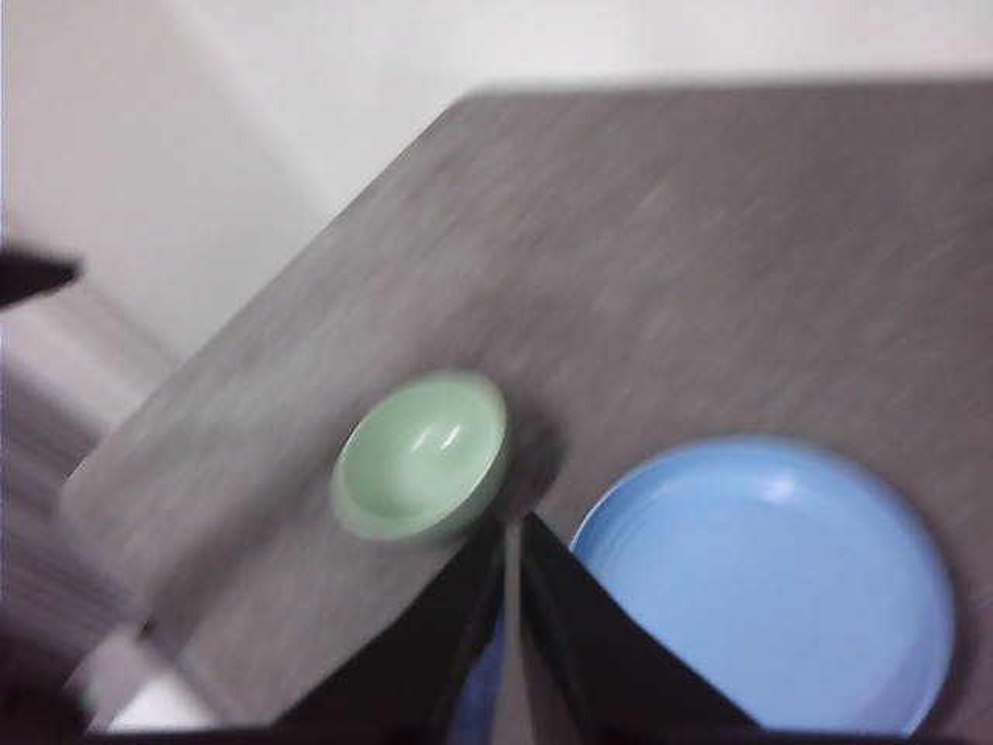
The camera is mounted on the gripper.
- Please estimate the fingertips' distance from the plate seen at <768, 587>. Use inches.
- Looks like 12.9 inches.
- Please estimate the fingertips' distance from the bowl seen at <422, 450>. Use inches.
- Looks like 17.7 inches.
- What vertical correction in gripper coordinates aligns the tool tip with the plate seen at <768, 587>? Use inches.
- It's 7.4 inches down in the gripper's frame.
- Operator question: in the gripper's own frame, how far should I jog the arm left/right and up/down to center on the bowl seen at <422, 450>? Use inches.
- It's 2.7 inches left and 7.6 inches down in the gripper's frame.
